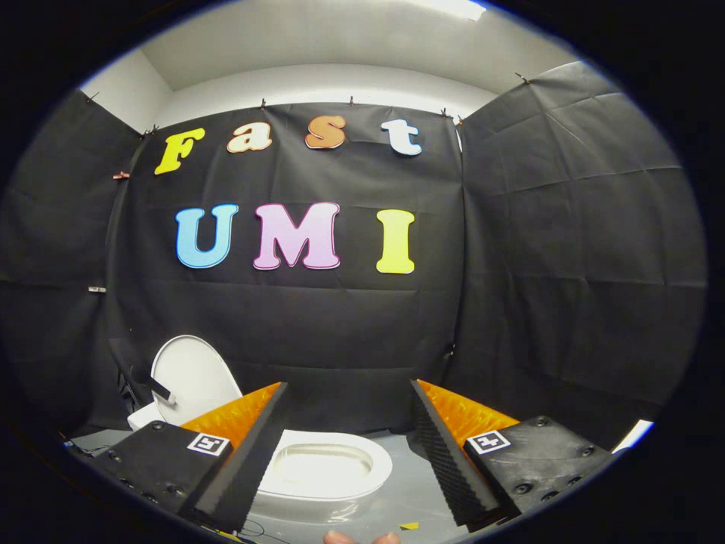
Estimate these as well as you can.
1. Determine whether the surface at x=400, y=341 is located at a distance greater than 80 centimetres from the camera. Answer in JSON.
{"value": true}
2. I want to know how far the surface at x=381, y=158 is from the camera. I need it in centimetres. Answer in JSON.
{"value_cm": 104.0}
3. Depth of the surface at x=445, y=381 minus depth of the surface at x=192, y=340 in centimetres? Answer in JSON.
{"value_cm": 57.5}
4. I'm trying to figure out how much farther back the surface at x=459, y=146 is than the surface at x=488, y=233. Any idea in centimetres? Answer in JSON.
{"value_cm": 15.3}
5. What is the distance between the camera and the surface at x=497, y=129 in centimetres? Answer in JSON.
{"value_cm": 81.4}
